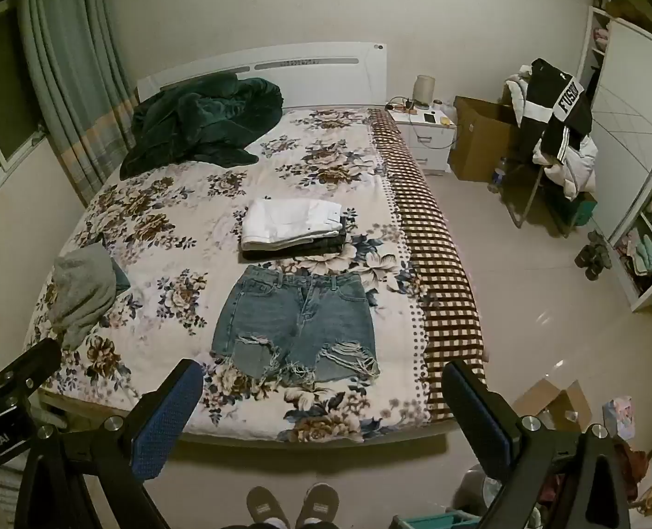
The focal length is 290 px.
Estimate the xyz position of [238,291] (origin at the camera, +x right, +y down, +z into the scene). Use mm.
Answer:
(-252, 76, 789)

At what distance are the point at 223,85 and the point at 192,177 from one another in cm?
67.6

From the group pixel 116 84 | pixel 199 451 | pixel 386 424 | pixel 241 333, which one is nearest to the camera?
pixel 386 424

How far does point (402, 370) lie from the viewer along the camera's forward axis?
2.166 feet

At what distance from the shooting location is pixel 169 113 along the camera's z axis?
4.095 ft

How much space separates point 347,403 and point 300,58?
1.887m

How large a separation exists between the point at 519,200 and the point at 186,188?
2.181m

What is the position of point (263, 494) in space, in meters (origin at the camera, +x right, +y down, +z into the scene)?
(-0.220, 0.825, 0.756)

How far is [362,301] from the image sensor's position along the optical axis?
2.451 ft

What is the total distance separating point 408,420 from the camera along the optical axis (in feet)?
1.938

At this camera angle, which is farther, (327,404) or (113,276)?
(113,276)

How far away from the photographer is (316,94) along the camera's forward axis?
1657 mm

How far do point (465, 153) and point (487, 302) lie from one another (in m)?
1.123

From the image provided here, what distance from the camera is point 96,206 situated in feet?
3.612

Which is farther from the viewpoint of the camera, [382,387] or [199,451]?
[199,451]

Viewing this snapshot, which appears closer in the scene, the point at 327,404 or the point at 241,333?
the point at 327,404

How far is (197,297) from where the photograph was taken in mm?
785

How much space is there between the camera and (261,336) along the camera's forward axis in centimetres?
70.8

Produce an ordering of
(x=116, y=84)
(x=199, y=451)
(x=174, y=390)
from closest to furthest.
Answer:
(x=174, y=390) → (x=199, y=451) → (x=116, y=84)

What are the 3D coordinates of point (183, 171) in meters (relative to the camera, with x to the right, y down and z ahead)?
(-0.698, -0.467, 1.222)

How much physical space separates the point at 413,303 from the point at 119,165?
1.800 metres

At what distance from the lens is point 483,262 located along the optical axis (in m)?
1.427

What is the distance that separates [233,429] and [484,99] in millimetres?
2478
